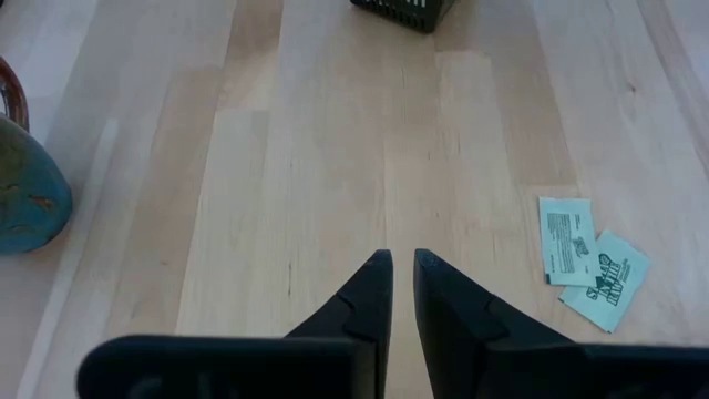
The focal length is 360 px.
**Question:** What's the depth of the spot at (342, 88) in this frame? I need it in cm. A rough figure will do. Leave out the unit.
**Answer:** 31

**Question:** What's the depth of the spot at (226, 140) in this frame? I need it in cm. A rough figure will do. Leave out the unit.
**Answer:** 29

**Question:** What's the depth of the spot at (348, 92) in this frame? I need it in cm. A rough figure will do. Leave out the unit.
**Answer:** 31

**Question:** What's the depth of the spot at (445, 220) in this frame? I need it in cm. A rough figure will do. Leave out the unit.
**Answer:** 26

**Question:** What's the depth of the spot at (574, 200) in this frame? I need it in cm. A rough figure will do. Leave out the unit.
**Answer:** 26

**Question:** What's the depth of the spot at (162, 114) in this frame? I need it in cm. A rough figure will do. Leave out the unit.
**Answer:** 31

